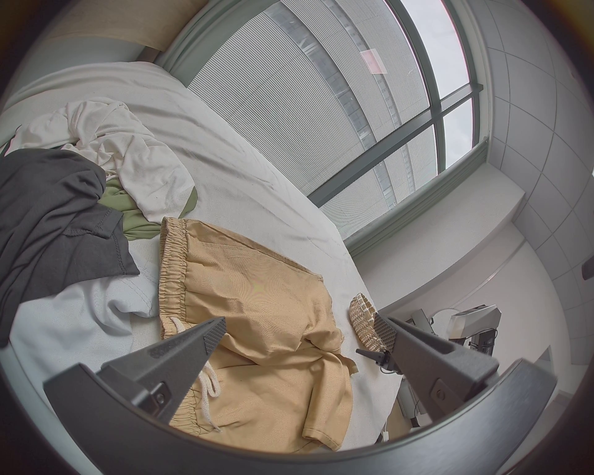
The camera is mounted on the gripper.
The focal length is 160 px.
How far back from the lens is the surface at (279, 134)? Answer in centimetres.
103.5 cm.
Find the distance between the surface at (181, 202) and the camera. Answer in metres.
0.232 m.
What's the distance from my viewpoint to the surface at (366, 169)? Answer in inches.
50.4 in.
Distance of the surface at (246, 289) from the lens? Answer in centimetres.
24.1 cm.
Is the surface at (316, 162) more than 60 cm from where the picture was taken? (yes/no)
Yes.
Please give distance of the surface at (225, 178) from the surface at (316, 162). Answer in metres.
1.047 m.
